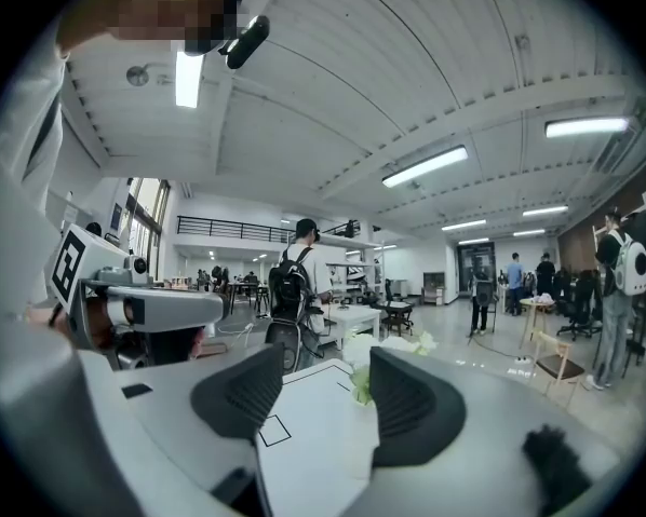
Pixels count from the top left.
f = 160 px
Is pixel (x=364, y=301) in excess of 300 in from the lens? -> No
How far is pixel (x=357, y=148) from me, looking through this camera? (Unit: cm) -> 202.3 cm
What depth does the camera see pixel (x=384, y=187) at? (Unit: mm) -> 3018 mm
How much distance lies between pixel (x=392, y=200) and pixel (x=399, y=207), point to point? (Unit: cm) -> 46.2 cm
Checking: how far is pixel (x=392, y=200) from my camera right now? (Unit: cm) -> 354.6 cm
